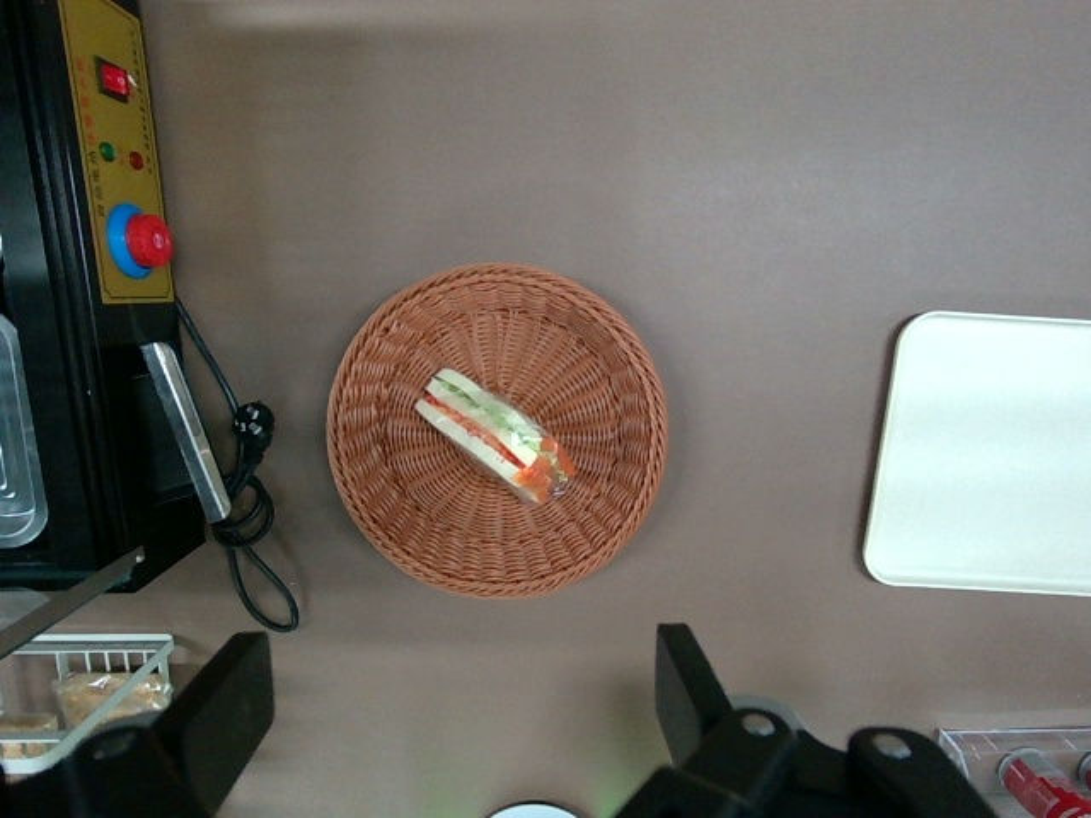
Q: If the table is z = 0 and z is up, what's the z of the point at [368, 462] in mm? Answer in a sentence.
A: It's 39 mm up.
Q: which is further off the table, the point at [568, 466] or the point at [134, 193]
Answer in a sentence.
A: The point at [134, 193] is higher.
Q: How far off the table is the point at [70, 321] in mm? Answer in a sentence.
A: Its height is 148 mm.
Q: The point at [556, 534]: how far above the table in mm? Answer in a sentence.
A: Its height is 28 mm.
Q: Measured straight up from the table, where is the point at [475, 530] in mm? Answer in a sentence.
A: Its height is 24 mm.
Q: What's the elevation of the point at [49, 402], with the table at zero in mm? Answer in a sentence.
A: It's 159 mm up.
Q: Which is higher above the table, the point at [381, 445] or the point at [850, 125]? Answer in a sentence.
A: The point at [381, 445] is higher.
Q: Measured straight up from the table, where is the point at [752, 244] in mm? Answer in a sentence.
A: Its height is 0 mm.
